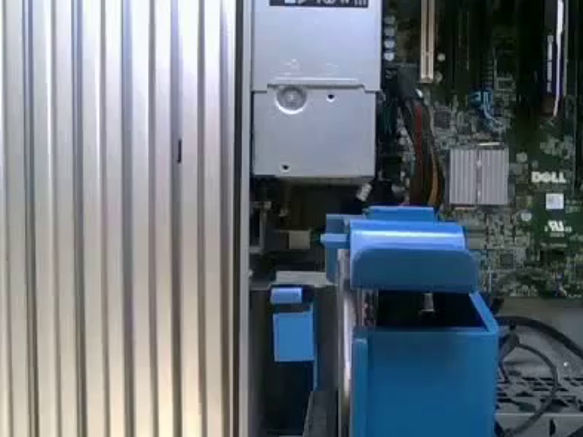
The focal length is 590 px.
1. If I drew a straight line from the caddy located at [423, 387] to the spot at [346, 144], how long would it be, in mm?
about 219 mm
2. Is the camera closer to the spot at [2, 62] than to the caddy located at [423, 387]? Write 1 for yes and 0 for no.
0
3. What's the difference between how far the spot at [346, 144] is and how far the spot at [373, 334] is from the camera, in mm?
about 209 mm
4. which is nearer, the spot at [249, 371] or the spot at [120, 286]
the spot at [249, 371]
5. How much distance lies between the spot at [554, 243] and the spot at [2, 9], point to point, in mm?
about 467 mm
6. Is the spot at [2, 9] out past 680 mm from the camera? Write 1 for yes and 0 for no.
0
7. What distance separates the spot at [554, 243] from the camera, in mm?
about 438 mm
